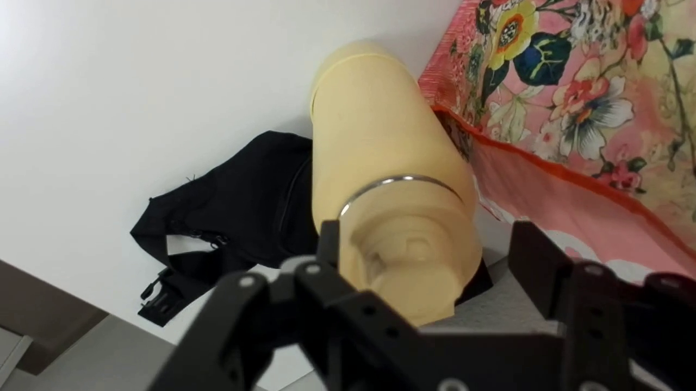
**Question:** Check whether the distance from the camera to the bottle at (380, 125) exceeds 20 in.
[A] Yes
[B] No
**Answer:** B

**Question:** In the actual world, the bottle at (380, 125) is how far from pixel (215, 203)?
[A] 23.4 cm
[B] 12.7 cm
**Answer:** A

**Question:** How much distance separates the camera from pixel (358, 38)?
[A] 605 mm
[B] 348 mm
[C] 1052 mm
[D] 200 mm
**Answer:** B

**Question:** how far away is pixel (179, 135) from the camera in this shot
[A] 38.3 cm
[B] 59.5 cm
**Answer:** A

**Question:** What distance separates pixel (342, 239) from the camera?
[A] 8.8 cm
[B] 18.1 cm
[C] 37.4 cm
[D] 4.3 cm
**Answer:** B

